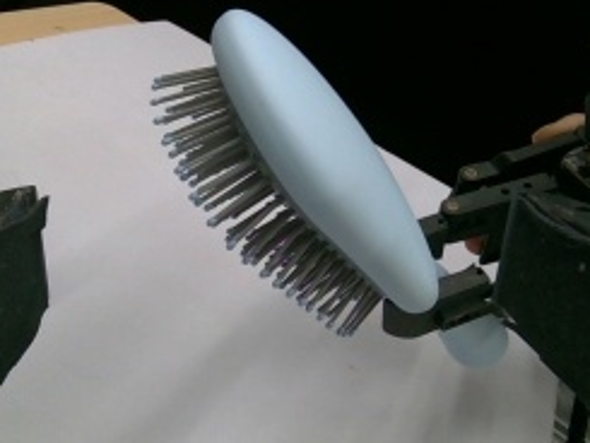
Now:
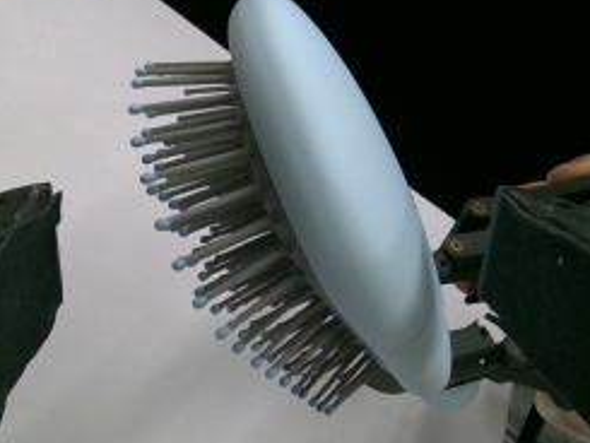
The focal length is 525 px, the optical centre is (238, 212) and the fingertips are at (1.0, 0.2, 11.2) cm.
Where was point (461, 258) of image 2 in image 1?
[457, 216]
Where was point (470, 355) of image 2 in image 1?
[468, 292]
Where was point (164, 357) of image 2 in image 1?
[215, 336]
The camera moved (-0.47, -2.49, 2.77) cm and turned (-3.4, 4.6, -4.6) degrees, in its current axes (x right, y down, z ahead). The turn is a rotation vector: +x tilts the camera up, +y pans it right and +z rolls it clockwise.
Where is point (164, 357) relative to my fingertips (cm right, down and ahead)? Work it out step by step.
In image 1: (215, 336)
Lens distortion: small
With the camera's turn undone = (215, 336) rotated by (3.4, -4.6, 4.6) degrees = (164, 300)
Parallax in y = 300 - 357 = -57 px
Pixels from centre = 300 - 212 = 88 px
Depth = (focal length * move down - pixels from centre * move ahead) / parallax = (525 * (-2.49) - 88 * 2.77) / (-57) = (-1307.25 - 243.76) / (-57) = -1551.01 / (-57) = 27.2 cm
Right of the camera = (x - centre x) * depth / focal length = (164 - 238) * 27.2 / 525 = -3.8 cm
Down from the camera = (y - centre y) * depth / focal length = (357 - 212) * 27.2 / 525 = 7.5 cm
From the fingertips = (right, down, depth) - fingertips = (-3.8, 7.5, 27.2) - (1.0, 0.2, 11.2) = (-4.8, 7.3, 16.0) cm
If I closed now, would that point be between the fingertips? no
